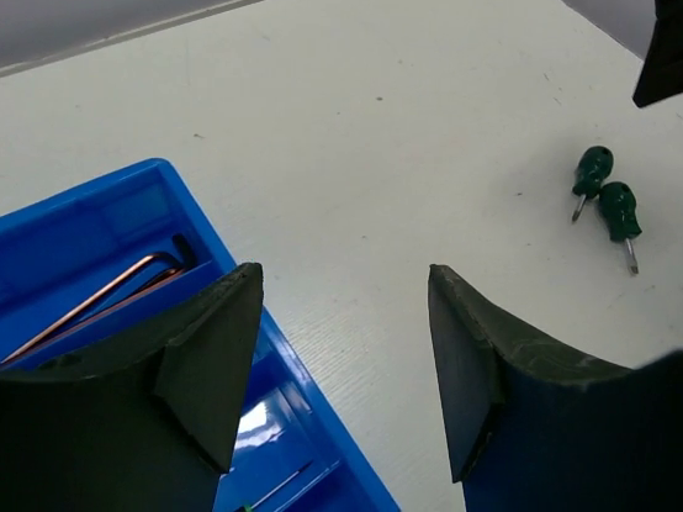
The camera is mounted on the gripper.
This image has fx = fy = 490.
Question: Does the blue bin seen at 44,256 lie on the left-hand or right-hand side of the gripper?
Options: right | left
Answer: left

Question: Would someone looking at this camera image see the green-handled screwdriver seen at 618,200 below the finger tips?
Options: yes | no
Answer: no

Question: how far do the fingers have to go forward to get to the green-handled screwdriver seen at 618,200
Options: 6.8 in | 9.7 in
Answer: 9.7 in

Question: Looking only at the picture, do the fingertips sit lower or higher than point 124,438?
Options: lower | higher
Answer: higher

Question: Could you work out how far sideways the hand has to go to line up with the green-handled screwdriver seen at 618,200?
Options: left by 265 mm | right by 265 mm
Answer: right by 265 mm

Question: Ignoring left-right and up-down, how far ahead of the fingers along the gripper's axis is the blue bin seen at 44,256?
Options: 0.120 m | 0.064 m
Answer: 0.120 m

